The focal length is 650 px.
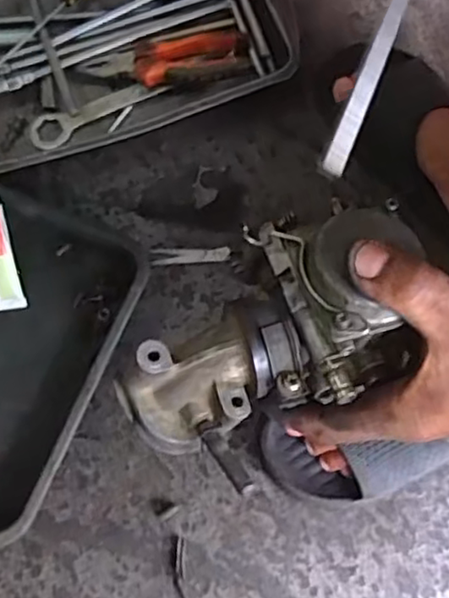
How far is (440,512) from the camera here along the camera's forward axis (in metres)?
0.56

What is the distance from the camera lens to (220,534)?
0.57 metres

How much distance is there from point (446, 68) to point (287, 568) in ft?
1.64

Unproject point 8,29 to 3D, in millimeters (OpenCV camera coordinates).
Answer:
(-230, -289, 680)

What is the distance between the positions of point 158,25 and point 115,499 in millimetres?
462

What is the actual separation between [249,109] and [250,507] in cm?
38.1

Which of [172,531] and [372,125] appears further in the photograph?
[372,125]

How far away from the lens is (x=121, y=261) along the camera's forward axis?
0.61 meters

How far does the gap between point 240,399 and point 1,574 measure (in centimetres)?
37.0

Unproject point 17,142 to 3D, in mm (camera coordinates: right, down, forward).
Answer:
(-211, -161, 659)

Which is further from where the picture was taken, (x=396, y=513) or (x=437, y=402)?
(x=396, y=513)

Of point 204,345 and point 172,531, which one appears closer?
point 204,345

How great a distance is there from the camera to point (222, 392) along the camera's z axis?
314mm

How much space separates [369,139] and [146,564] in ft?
1.46

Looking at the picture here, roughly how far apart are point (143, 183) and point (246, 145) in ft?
0.37

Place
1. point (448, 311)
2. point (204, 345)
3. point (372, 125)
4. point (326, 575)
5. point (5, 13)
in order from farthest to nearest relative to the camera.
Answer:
1. point (5, 13)
2. point (372, 125)
3. point (326, 575)
4. point (204, 345)
5. point (448, 311)

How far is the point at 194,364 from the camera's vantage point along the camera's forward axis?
0.31 meters

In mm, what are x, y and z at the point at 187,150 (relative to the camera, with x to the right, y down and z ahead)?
(-38, -151, 651)

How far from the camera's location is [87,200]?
64.3 centimetres

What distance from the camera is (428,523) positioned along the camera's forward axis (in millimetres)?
563

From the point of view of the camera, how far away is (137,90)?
0.65 m

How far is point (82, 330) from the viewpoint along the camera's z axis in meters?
0.62

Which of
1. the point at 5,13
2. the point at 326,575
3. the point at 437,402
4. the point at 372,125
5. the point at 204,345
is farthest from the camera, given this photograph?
the point at 5,13
